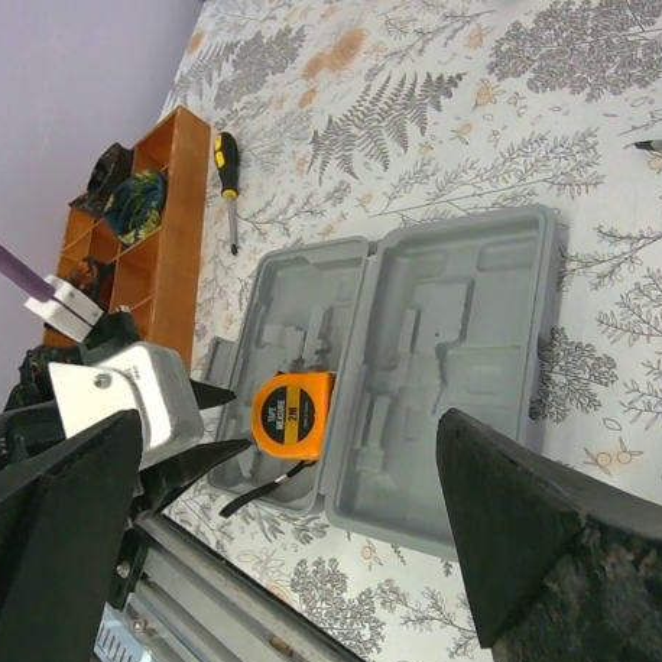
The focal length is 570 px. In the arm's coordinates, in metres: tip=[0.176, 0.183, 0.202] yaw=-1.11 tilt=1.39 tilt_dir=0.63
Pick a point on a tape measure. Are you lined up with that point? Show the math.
Tape measure: at (292, 403)
Where the gripper would land if lowered straight down: (568, 514)
Gap right in the picture ≈ -0.152 m
Gap up in the picture ≈ 0.089 m
Picture right, in the arm's axes = (cos(yaw), sin(yaw)) = (cos(-1.11), sin(-1.11)) = (0.445, -0.896)
Picture up, in the arm's axes = (-sin(yaw), cos(yaw)) = (0.896, 0.445)
Move = gap right × picture right + gap up × picture up = -0.152 × (0.445, -0.896) + 0.089 × (0.896, 0.445) = (0.012, 0.176) m
Target = tip + move = (0.176, 0.183) + (0.012, 0.176) = (0.188, 0.359) m
Distance to move = √(0.012² + 0.176²) = 0.176 m
Lined up (within 0.02 m)? 0.176 ≥ 0.02, so no
